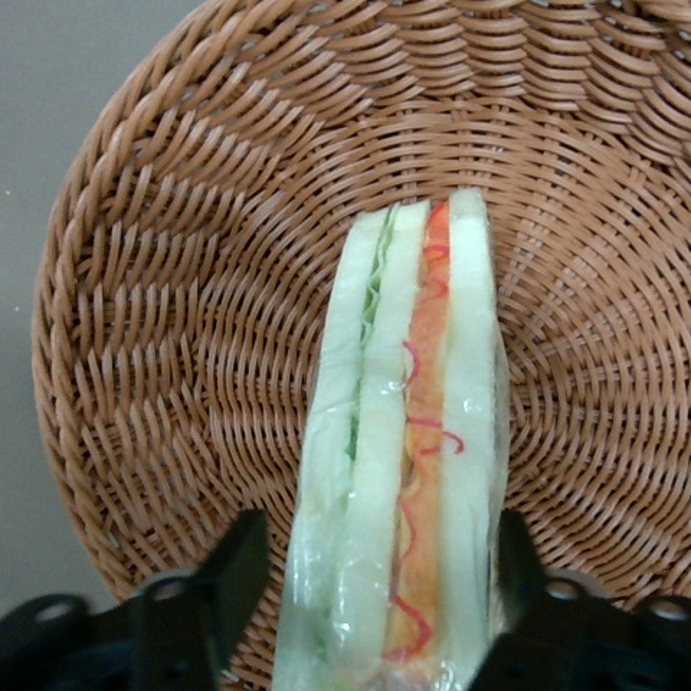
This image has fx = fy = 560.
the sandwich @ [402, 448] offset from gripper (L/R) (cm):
0.6 to the right
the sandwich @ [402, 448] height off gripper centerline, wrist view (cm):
3.2 up
